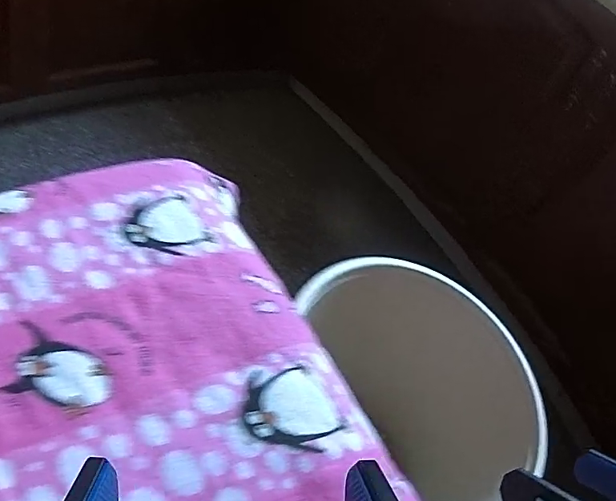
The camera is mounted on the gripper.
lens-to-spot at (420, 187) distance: 1264 millimeters.
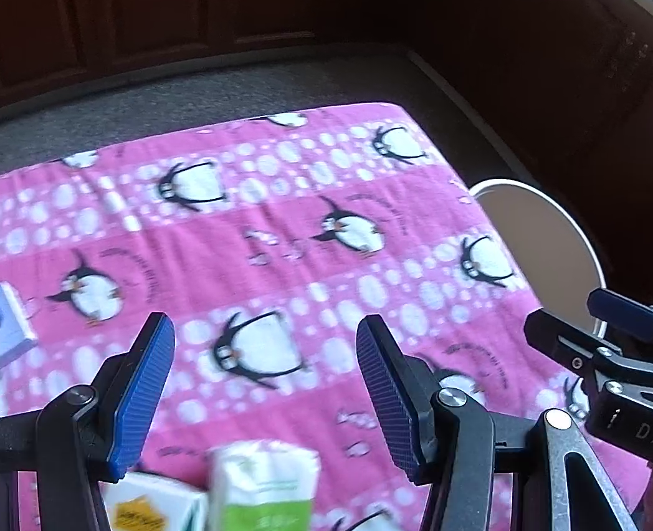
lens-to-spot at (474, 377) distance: 245 millimeters.
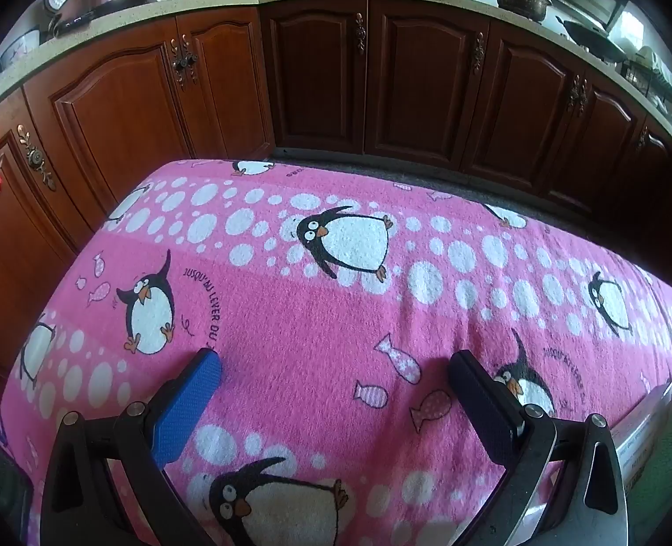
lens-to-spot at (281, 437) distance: 81 millimeters.
